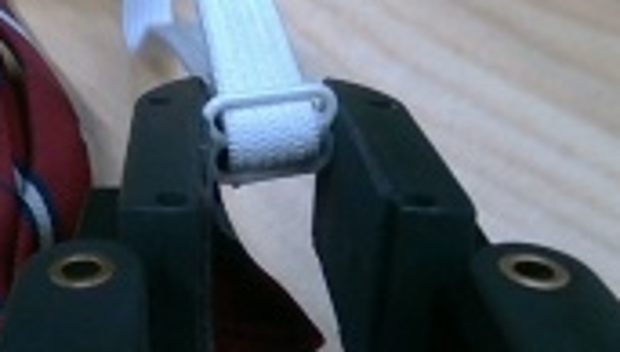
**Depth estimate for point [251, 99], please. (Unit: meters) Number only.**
0.097

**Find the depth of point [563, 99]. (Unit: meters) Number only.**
0.159

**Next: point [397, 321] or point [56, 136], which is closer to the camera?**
point [397, 321]

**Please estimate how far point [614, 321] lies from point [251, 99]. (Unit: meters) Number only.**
0.047

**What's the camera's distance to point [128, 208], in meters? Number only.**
0.075

